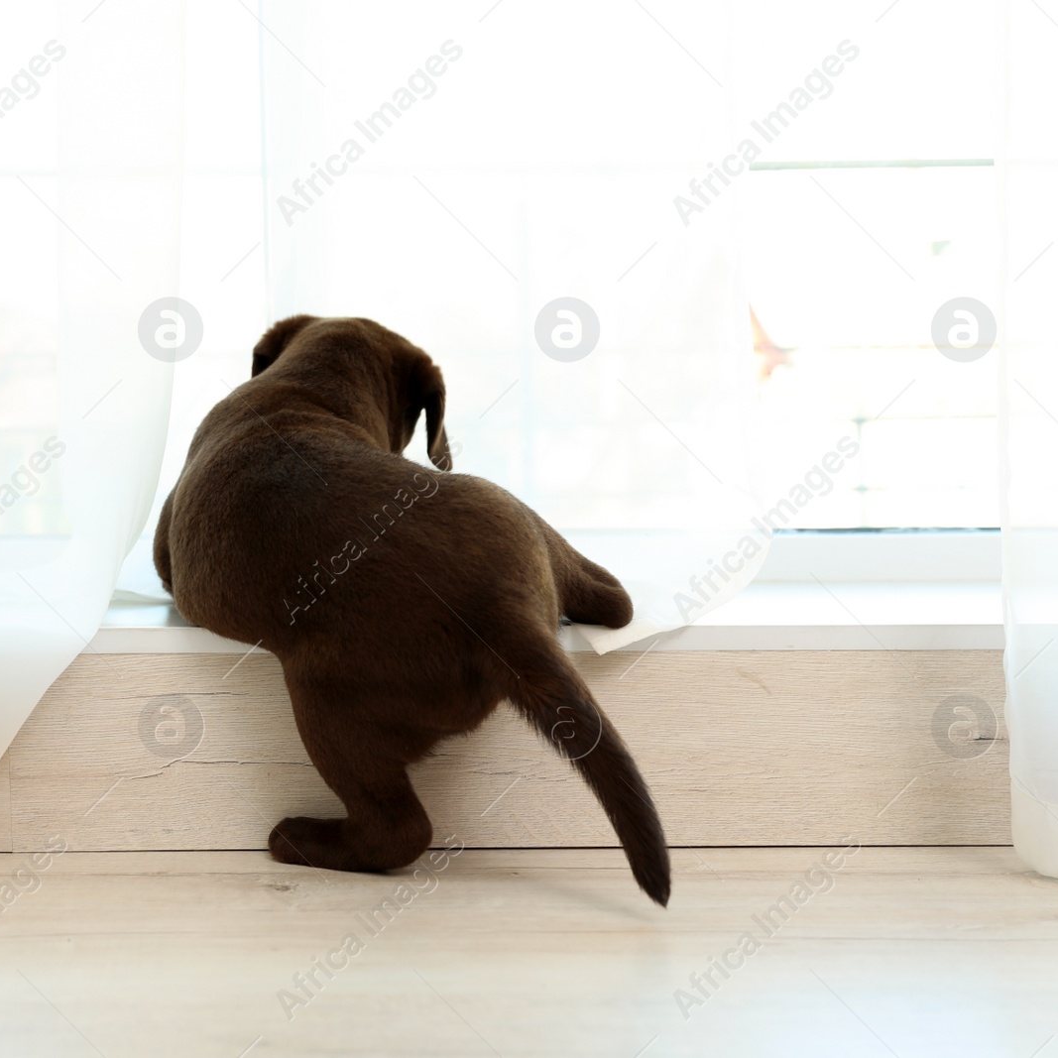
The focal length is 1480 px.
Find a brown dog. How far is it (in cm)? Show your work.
Position in the image: (388, 587)
Opposite edges: (255, 349), (659, 901)
Apparent size = sqrt((659 - 255)^2 + (901 - 349)^2) = 684 px
Physical size ≈ 50.0 cm
Distance = focal length * physical size / apparent size = 1480 * 50.0 / 684 = 108.2 cm
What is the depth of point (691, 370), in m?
1.267
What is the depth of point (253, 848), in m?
1.221
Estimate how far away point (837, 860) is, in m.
1.187
